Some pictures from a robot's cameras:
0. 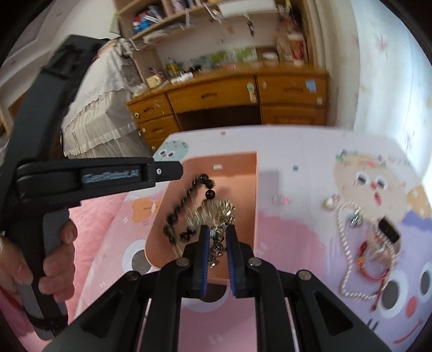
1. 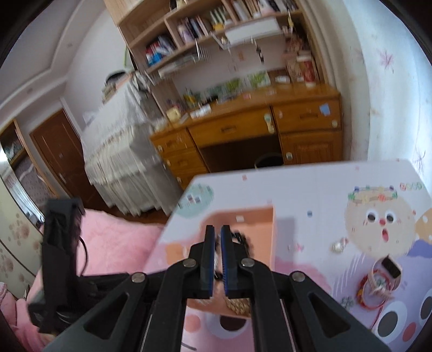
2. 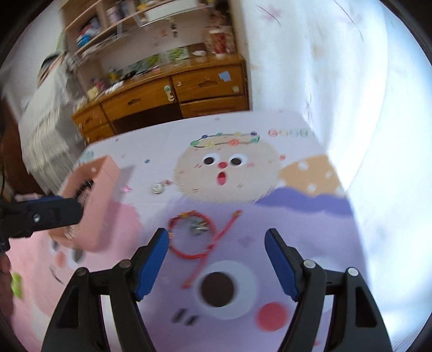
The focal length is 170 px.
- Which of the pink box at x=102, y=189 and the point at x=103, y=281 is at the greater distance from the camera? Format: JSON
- {"answer": "pink box at x=102, y=189"}
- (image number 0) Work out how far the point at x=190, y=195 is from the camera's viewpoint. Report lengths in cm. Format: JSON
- {"answer_cm": 26.6}
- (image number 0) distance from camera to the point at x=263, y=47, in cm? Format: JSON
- {"answer_cm": 82.9}
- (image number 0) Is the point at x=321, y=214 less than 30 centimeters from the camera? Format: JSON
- {"answer": true}
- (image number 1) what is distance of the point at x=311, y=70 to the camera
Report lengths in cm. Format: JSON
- {"answer_cm": 59.9}
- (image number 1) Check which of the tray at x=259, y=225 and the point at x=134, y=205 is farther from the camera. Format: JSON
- {"answer": "point at x=134, y=205"}
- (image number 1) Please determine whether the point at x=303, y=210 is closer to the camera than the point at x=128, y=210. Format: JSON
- {"answer": true}
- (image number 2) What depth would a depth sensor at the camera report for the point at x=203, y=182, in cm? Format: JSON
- {"answer_cm": 24.7}
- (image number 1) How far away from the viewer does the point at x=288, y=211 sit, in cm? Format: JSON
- {"answer_cm": 29.5}
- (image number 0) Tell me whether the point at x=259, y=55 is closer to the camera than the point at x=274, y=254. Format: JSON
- {"answer": false}
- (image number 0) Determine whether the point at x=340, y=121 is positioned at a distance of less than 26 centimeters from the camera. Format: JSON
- {"answer": false}
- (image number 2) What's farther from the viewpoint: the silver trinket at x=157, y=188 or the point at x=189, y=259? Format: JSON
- {"answer": "silver trinket at x=157, y=188"}
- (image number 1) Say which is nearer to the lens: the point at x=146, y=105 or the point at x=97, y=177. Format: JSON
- {"answer": "point at x=146, y=105"}
